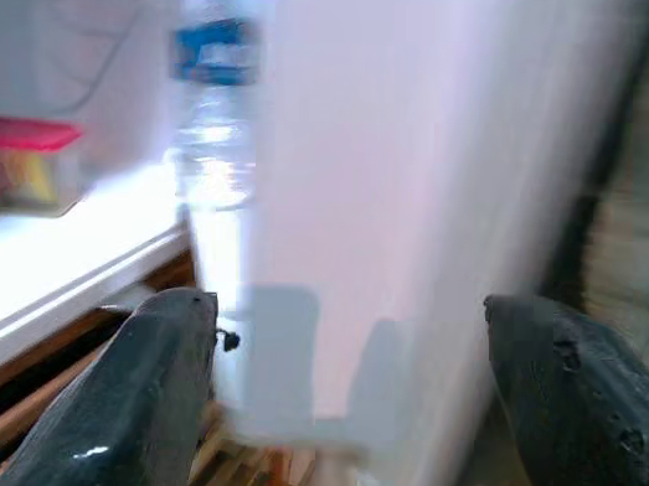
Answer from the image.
> For the log: distance between point (567, 366) and point (39, 232)? Report lengths in millimeters. Roughly is fine. Return JSON.
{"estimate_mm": 420}
> I'm trying to figure out if point (547, 460) or point (4, 201) is closer to the camera. Which? Return JSON.
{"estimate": "point (547, 460)"}
> How far does point (4, 201) sit from point (556, 308)? Report lengths in millimeters. Roughly is fine. Return JSON.
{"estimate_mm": 449}
> How far off is point (578, 479) from whoever took this picture? Report lengths in millimeters. Roughly is fine. Return JSON.
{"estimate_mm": 68}
